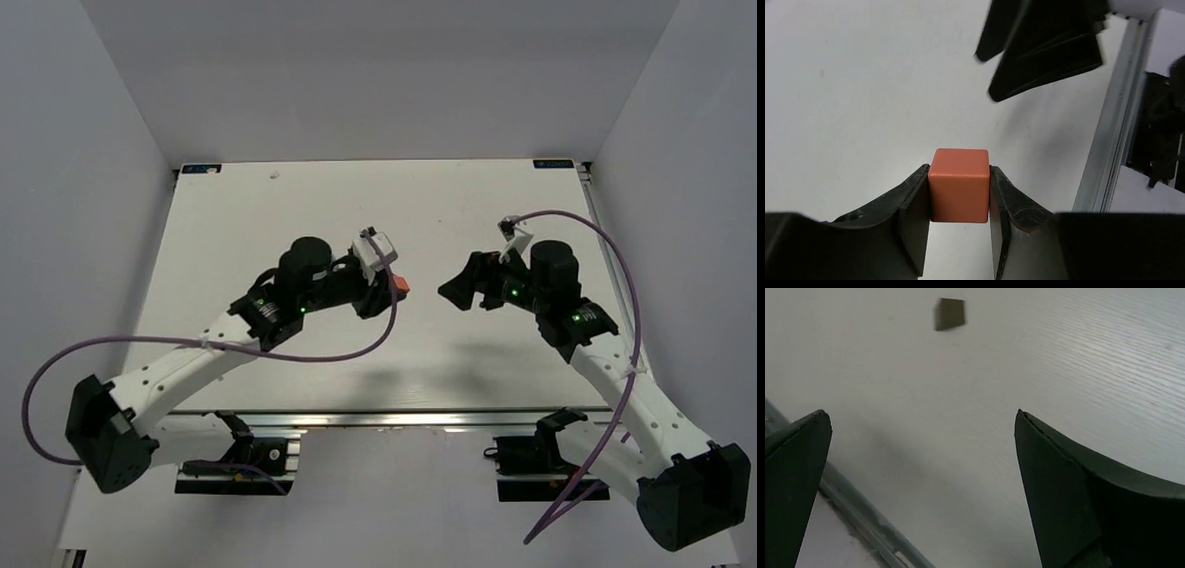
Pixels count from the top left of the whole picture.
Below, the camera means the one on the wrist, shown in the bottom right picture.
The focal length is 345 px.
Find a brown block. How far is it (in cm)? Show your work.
Position in the image: (950, 312)
Endpoints: (950, 299), (950, 329)
Apparent span = 329 − 299 = 30 px
True span ≈ 3.4 cm
Depth = focal length × true span / apparent span = 345 × 3.4 / 30 = 39.1 cm
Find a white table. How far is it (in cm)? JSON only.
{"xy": [1095, 295], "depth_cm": 31.2}
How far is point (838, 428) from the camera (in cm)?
45.1
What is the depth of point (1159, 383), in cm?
27.4
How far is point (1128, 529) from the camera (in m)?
0.063
